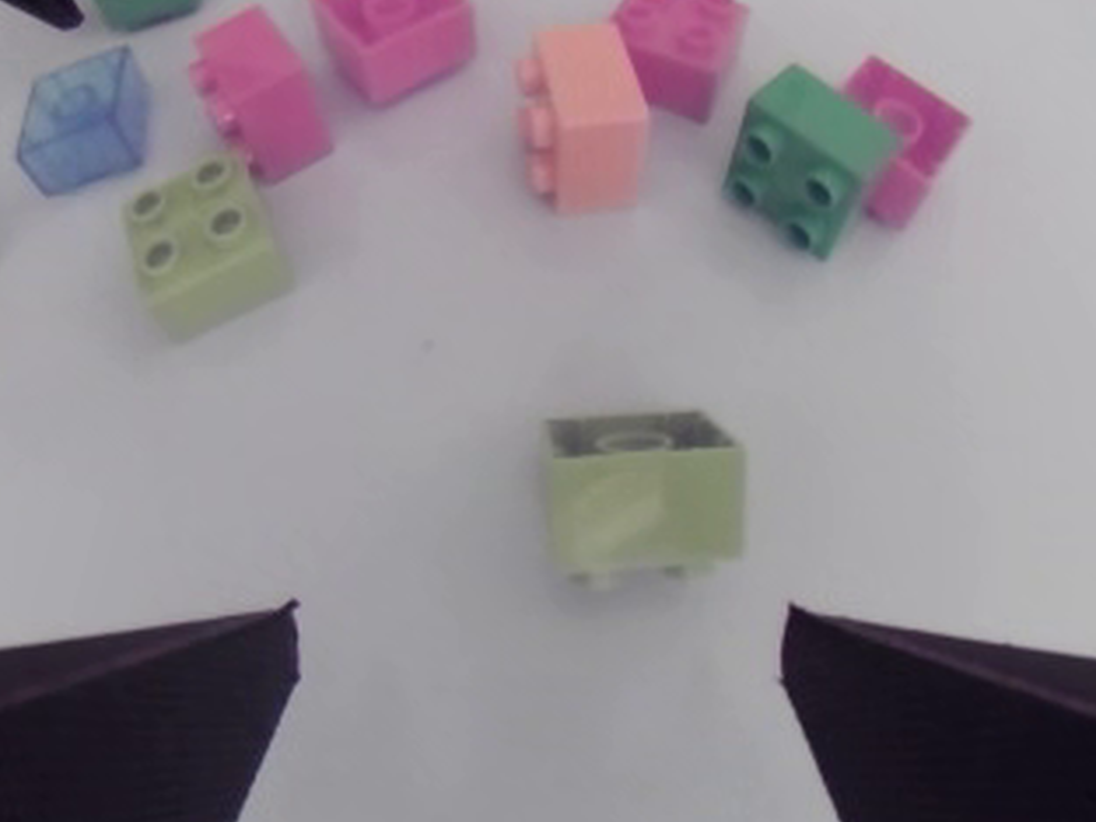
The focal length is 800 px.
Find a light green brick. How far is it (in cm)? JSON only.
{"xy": [646, 466], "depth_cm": 12.1}
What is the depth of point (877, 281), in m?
0.175
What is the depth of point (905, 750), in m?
0.072
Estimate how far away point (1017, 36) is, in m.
0.212
